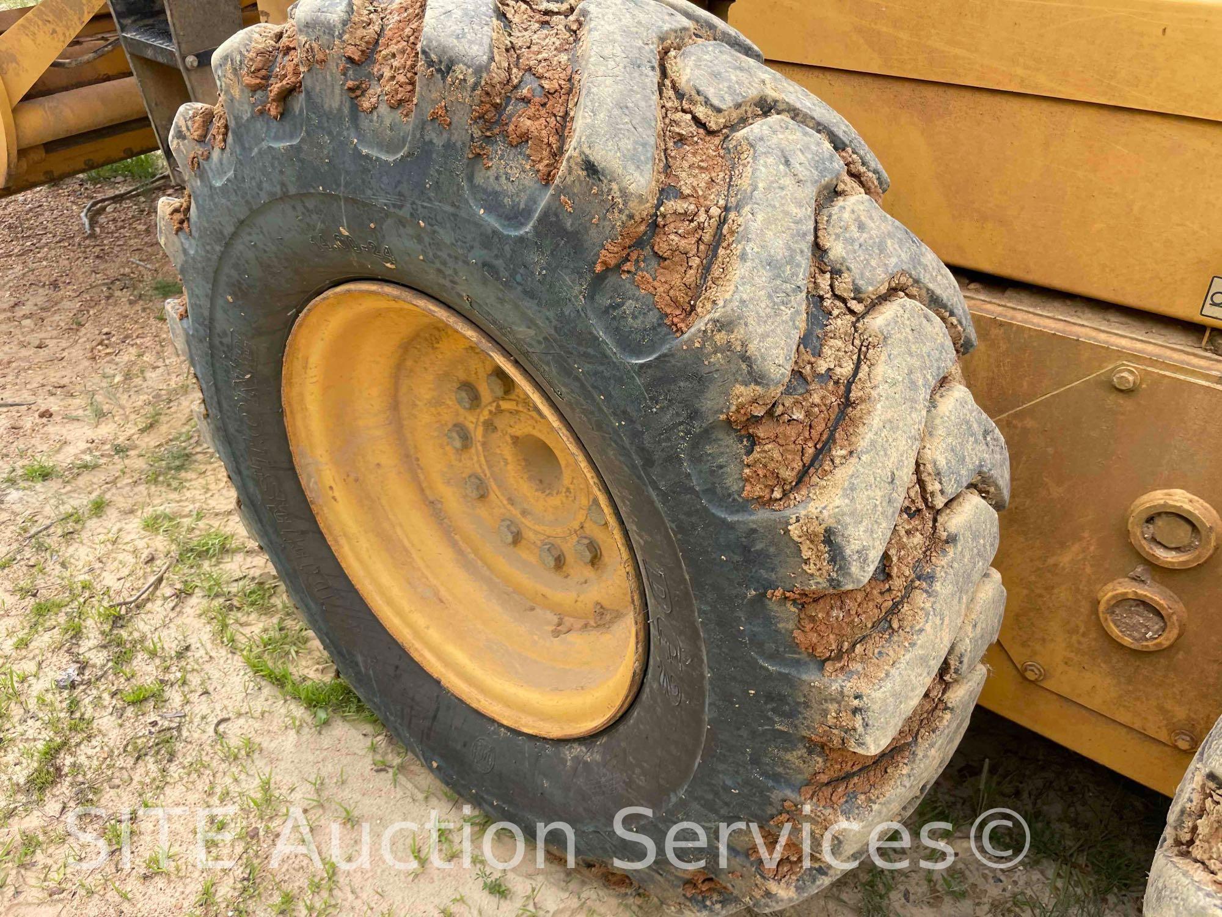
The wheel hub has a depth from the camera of 1.93m.
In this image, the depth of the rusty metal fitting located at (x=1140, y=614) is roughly 1.53m.
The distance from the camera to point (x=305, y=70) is 1.47m.
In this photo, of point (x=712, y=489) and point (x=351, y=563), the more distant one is point (x=351, y=563).
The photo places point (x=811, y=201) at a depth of 1.33m.
